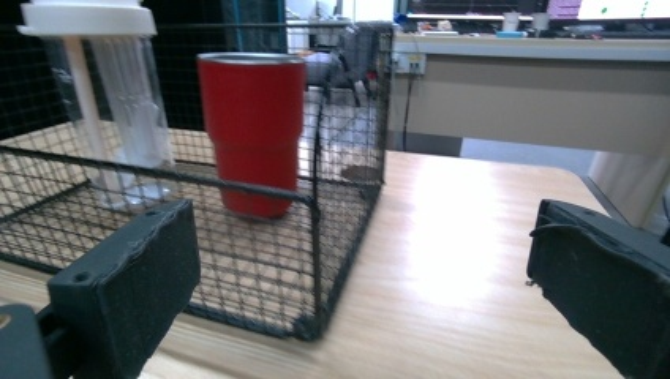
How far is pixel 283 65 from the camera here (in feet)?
0.820

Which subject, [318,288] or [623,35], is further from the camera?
[623,35]

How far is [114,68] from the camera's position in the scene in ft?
0.872

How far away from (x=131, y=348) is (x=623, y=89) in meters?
1.765

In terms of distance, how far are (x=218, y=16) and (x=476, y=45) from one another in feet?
3.382

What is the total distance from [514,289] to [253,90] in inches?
9.25

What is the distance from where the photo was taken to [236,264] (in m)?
0.266

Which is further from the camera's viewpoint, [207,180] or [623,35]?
[623,35]

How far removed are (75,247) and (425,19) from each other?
69.90 inches

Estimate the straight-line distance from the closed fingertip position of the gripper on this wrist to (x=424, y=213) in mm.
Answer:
238

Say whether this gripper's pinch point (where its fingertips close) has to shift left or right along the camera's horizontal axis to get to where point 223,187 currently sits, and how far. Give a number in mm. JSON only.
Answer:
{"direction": "left", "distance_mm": 62}

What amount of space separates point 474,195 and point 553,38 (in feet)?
4.681

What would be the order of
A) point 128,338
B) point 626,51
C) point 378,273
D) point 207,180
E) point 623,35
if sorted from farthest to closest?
point 623,35 > point 626,51 > point 378,273 > point 207,180 > point 128,338

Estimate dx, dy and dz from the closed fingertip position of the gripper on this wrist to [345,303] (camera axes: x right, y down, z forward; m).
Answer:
(-0.001, 0.071, 0.120)

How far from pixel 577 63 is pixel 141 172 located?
5.339 ft

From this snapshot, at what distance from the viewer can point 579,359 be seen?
19.5cm

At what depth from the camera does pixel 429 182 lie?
0.399 meters

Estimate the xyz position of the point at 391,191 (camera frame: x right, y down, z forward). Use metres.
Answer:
(0.062, 0.003, 0.377)

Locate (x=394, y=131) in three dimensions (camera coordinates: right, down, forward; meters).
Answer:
(0.285, -0.273, 1.636)

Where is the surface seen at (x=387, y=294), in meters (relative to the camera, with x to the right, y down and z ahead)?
(0.038, 0.074, 0.240)

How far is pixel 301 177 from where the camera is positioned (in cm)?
40.3

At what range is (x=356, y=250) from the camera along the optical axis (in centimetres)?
27.8

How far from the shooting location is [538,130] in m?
1.463

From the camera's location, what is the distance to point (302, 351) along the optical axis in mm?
199

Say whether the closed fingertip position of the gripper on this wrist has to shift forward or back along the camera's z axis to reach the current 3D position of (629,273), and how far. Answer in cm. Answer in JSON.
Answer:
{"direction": "back", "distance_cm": 5.1}

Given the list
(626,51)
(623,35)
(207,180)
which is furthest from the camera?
(623,35)

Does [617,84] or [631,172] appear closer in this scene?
[617,84]
